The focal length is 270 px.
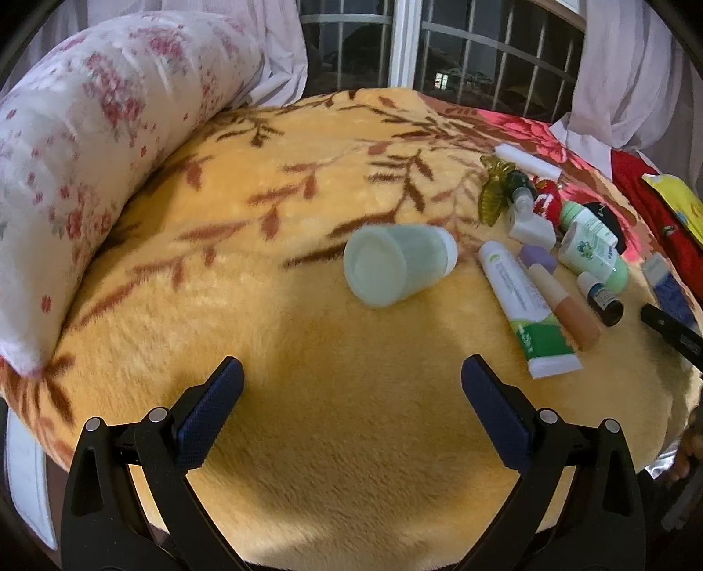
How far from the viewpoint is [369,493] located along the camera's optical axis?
0.087 meters

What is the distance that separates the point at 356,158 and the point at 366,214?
0.104 m

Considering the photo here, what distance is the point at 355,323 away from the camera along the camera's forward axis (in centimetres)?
14.0

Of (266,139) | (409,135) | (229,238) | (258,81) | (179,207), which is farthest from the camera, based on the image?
(258,81)

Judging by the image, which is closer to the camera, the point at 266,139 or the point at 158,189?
the point at 158,189

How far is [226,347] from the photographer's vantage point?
12.2cm

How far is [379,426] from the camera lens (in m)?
0.104

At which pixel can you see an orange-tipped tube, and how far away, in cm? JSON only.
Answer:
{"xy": [564, 302], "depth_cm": 14.7}

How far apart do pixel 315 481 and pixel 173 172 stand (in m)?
0.351

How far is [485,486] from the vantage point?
0.085 m

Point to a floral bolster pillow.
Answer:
[88,145]

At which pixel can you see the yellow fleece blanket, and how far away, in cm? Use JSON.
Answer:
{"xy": [272, 334], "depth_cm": 13.0}

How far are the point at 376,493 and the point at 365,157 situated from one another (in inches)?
12.30

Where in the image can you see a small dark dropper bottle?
(599, 296)

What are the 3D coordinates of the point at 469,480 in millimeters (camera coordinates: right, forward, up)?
(51, 87, -85)

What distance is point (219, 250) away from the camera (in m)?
0.178

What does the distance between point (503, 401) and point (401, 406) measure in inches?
1.94

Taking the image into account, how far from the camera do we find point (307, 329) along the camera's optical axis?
135 mm

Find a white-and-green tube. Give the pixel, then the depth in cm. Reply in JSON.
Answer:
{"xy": [526, 307], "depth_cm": 13.3}

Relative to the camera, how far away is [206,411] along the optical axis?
7.3 centimetres

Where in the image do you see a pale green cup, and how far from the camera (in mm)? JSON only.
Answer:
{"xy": [398, 264], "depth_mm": 128}

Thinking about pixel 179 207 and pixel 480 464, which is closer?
pixel 480 464

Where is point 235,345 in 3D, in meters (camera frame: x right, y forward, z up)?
(-0.058, 0.123, -0.030)
